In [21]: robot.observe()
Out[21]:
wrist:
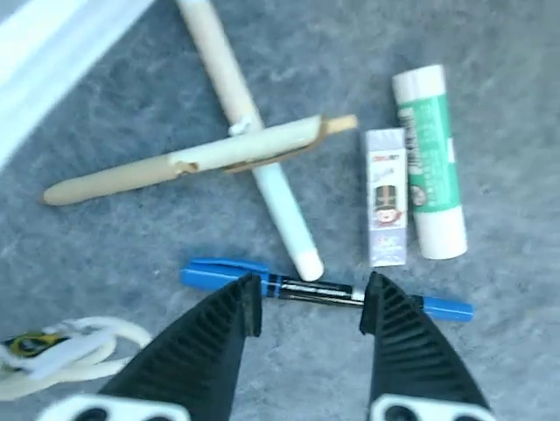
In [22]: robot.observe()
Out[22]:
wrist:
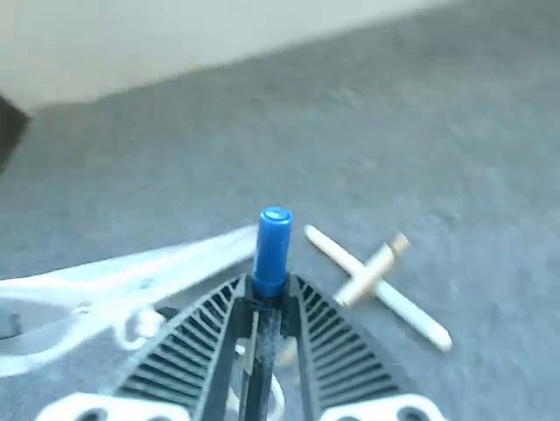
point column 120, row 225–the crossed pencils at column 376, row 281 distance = 32 cm
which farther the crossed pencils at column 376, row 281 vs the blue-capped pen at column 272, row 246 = the crossed pencils
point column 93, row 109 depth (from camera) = 62 cm
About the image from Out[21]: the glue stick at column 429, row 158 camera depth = 17 cm
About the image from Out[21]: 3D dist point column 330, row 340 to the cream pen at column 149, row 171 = 12 cm
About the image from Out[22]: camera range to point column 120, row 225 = 47 cm
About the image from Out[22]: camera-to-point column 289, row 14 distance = 45 cm
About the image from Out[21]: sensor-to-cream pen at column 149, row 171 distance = 17 cm
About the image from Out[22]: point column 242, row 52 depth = 51 cm
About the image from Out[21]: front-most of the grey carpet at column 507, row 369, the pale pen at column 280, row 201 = the pale pen
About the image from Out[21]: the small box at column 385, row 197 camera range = 17 cm
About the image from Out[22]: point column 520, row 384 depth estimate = 24 cm
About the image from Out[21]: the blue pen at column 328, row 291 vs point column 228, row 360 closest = point column 228, row 360
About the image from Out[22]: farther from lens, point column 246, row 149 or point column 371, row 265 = point column 246, row 149
